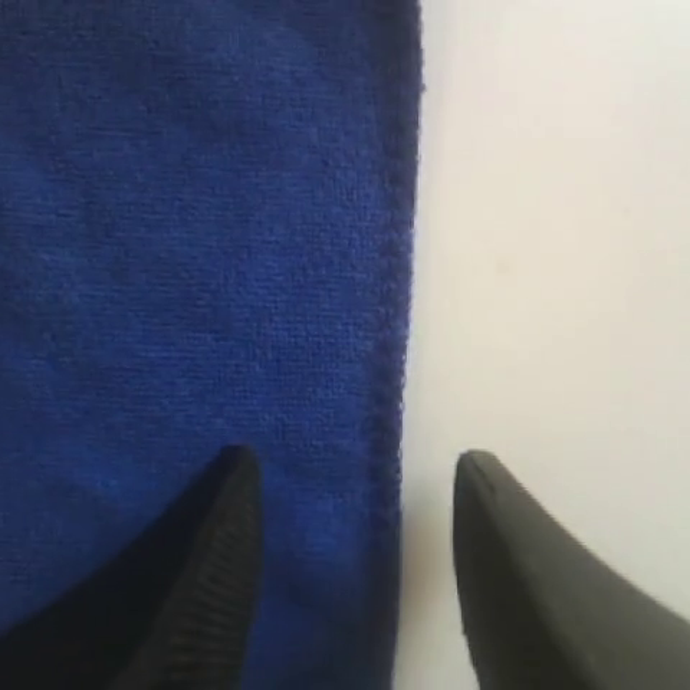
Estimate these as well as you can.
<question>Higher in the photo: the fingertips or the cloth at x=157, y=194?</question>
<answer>the cloth at x=157, y=194</answer>
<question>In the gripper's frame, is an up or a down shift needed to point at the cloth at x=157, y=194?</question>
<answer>up</answer>
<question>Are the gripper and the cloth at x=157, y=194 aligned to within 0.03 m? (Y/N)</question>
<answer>N</answer>
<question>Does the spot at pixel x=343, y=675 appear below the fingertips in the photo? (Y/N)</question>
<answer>Y</answer>
